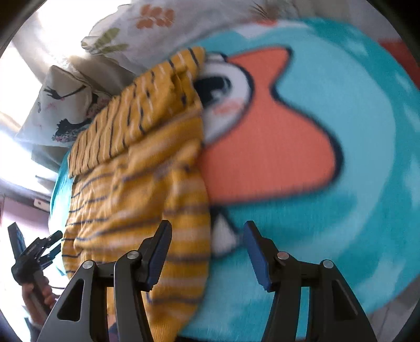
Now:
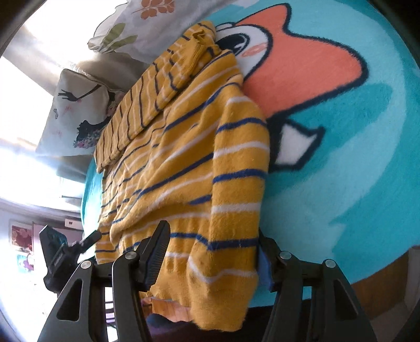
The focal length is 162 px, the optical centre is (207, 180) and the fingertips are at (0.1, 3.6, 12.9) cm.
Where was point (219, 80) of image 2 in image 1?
[175, 149]
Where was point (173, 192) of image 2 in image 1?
[123, 246]
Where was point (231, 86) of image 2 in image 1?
[179, 170]
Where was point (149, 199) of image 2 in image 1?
[105, 240]
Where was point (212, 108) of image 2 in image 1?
[159, 182]
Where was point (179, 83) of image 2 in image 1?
[147, 126]
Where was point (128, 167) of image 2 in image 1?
[94, 190]
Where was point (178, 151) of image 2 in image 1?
[128, 211]
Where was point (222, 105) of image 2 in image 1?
[168, 183]
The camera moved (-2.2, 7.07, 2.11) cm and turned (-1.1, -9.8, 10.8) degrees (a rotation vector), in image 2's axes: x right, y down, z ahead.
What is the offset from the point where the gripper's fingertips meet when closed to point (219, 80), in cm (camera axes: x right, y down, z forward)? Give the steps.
Match in image 1: (175, 149)
Lens distortion: too large to triangulate
Estimated depth: about 15.2 cm
Right of the camera: about 1.3 cm
Down from the camera: about -10.9 cm
Offset = (right, down, depth) - fingertips = (1.3, -10.9, 15.2) - (0.1, 3.6, 12.9) = (1.2, -14.5, 2.3) cm
Would closing now pinch that exact spot? no
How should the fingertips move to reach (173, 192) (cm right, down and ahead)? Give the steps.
Match in image 1: (123, 246)
Lens distortion: too large to triangulate
Estimated depth: about 14.2 cm
Right of the camera = (x - centre x) * depth / focal length = (173 - 207) * 14.2 / 162 = -3.0 cm
Down from the camera = (y - centre y) * depth / focal length = (192 - 180) * 14.2 / 162 = 1.1 cm
Offset = (right, down, depth) - fingertips = (-3.0, 1.1, 14.2) - (0.1, 3.6, 12.9) = (-3.1, -2.5, 1.3) cm
Would closing now pinch that exact spot? no
